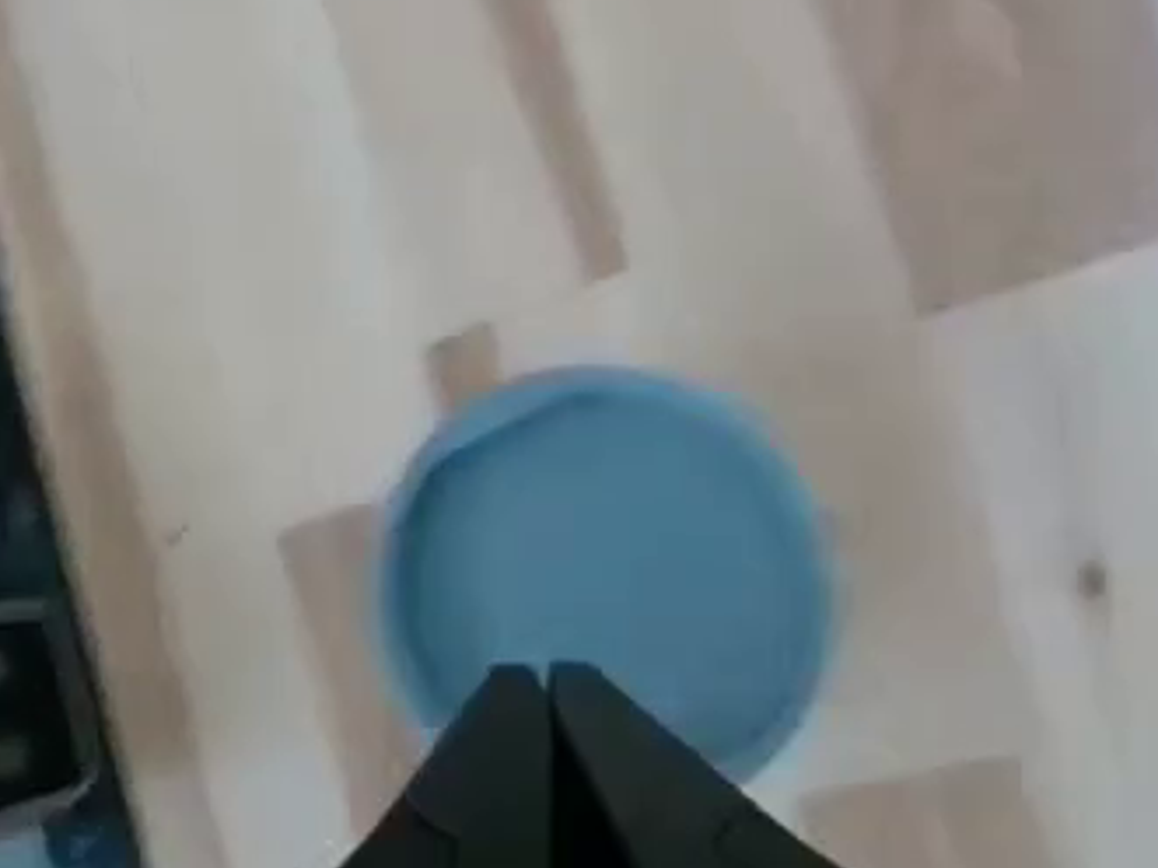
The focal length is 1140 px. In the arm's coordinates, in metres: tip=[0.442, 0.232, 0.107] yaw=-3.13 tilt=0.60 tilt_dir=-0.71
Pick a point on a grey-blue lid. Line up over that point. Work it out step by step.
Grey-blue lid: at (610, 572)
Spot straight below the gripper: (658, 674)
Gap right in the picture: about -0.006 m
Gap up in the picture: about 0.013 m
Picture right, in the arm's axes = (cos(yaw), sin(yaw)) = (cos(-3.13), sin(-3.13)) = (-1.000, -0.012)
Picture up, in the arm's axes = (-sin(yaw), cos(yaw)) = (0.012, -1.000)
Move = gap right * picture right + gap up * picture up = -0.006 * (-1.000, -0.012) + 0.013 * (0.012, -1.000) = (0.006, -0.013) m
Target = tip + move = (0.442, 0.232) + (0.006, -0.013) = (0.448, 0.219) m
Distance to move = sqrt(0.006^2 + (-0.013)^2) = 0.014 m
Already lined up (within 0.02 m)? 0.014 < 0.02, so yes
